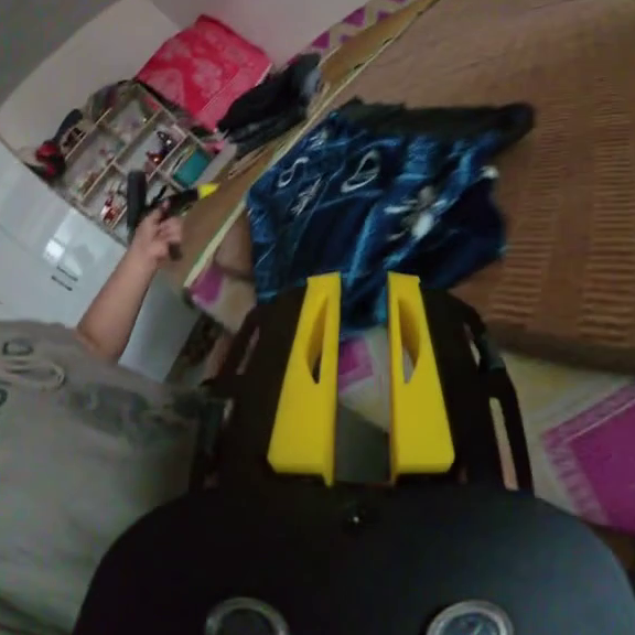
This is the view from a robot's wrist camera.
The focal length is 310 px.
How far away from the viewer does the cluttered shelf sit in inches? Just the number.

114.1

What's the depth to the surface at 205,298 in inches? Just the number.

30.1

